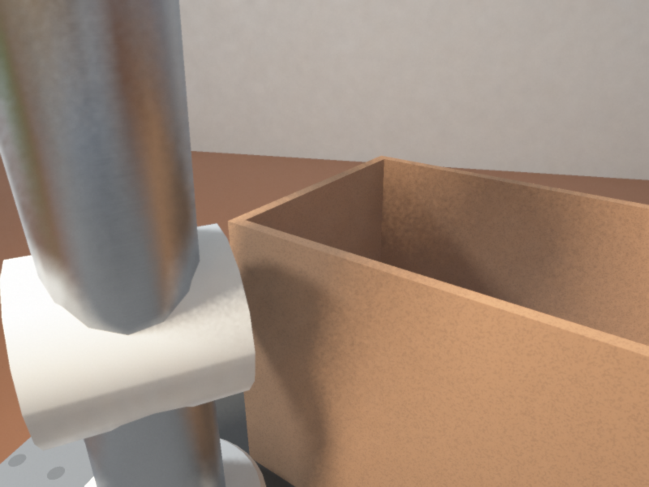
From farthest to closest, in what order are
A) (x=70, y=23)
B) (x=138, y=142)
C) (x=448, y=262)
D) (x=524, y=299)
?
1. (x=448, y=262)
2. (x=524, y=299)
3. (x=138, y=142)
4. (x=70, y=23)

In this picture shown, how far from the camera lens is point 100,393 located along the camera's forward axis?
0.884ft

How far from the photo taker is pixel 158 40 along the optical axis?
210 mm

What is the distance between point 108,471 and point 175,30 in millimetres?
251

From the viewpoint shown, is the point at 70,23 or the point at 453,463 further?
the point at 453,463

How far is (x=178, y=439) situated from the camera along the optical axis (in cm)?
31.9

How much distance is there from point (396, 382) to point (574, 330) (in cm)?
11.5

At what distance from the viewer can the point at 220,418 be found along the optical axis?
1.671ft

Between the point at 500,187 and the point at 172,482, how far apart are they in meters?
0.327

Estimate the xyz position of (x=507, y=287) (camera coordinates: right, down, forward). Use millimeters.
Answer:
(160, 39, 475)

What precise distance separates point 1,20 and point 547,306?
1.394 ft

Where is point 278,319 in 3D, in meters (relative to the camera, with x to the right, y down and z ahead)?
(-0.032, 0.053, 0.377)

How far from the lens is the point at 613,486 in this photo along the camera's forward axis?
26.3 cm

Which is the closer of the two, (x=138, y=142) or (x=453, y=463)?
(x=138, y=142)

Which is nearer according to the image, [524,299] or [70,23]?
[70,23]

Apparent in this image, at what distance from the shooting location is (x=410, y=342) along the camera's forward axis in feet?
1.017

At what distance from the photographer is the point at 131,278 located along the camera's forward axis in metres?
0.254

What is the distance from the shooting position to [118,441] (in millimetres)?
307

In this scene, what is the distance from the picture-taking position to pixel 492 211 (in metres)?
0.459

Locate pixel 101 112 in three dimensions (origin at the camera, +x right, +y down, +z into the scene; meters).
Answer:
(-0.085, -0.050, 0.207)

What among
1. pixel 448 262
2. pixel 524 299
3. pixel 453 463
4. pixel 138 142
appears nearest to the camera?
pixel 138 142

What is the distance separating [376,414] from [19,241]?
253.5cm

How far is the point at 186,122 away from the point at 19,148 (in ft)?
0.225
